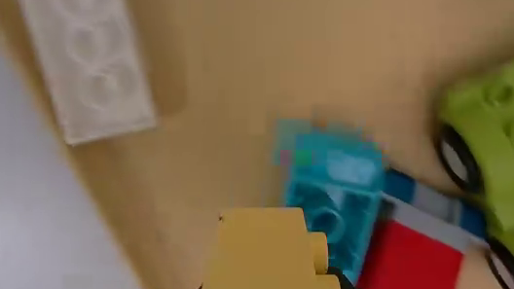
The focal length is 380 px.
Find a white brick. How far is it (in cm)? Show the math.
Pixel: (80, 23)
Opposite edges: (29, 34), (126, 6)
Size in pixels = sqrt((126 - 29)^2 + (34 - 6)^2) = 101 px
True size ≈ 3.5 cm
Distance = focal length * true size / size in pixels = 380 * 3.5 / 101 = 13.2 cm
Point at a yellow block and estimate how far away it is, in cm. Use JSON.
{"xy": [259, 275], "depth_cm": 6.3}
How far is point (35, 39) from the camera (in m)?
0.132
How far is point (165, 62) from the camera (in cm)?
14.7
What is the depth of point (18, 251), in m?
0.156
